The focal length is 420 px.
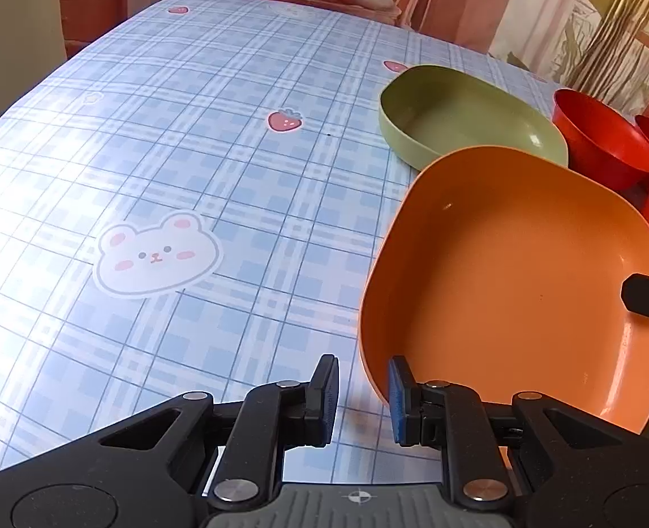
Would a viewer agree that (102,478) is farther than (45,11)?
No

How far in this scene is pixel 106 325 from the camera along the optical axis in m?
0.188

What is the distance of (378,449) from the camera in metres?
0.171

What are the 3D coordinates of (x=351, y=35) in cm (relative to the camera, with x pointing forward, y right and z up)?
(43.5, 2.7, 26.2)

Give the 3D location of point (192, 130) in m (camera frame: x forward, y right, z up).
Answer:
(0.285, -0.097, 0.096)

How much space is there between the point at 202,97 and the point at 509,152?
239 mm

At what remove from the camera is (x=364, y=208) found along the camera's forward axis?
0.853ft

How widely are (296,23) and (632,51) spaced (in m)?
0.533

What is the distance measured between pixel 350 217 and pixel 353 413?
0.120 m

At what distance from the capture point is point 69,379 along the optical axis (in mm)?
167

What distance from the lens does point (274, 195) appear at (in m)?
0.257

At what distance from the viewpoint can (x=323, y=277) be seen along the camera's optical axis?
0.737 feet

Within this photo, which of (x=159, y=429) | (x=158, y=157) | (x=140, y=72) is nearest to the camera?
(x=159, y=429)

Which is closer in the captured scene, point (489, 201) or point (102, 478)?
point (102, 478)

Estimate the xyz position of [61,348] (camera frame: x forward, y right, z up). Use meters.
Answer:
(0.176, -0.130, -0.041)

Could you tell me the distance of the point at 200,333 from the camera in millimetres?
195

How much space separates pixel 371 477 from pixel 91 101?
34.0 cm

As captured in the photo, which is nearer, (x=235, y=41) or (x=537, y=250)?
(x=537, y=250)

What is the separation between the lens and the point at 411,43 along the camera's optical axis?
1.487 ft

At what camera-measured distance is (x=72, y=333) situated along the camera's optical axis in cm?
18.1

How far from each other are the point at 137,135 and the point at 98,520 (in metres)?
0.283

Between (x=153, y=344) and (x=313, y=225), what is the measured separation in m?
0.113

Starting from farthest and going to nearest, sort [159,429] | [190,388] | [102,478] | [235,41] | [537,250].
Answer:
[235,41] > [537,250] > [190,388] > [159,429] > [102,478]
